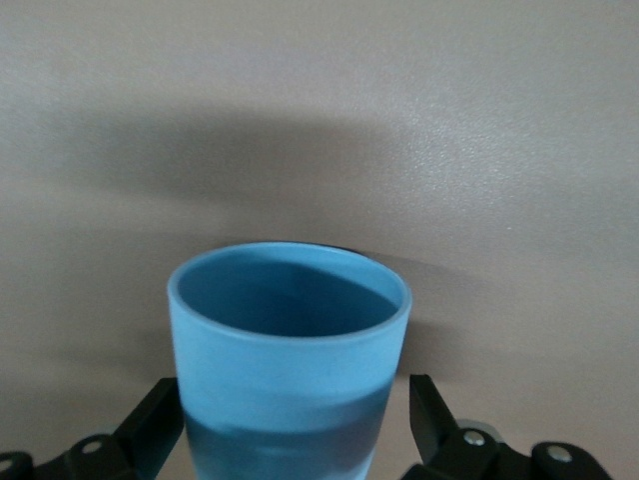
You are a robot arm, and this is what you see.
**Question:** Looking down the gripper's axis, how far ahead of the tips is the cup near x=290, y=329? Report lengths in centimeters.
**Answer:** Approximately 0.7 centimeters.

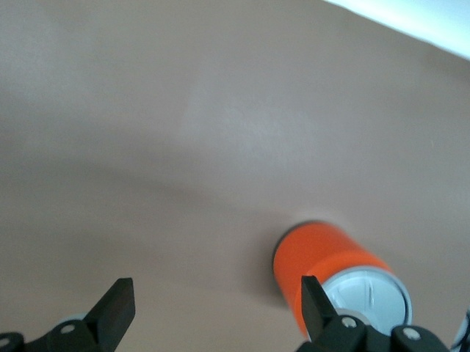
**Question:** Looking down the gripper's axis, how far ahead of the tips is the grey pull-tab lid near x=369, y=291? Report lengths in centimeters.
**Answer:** Approximately 23.8 centimeters.

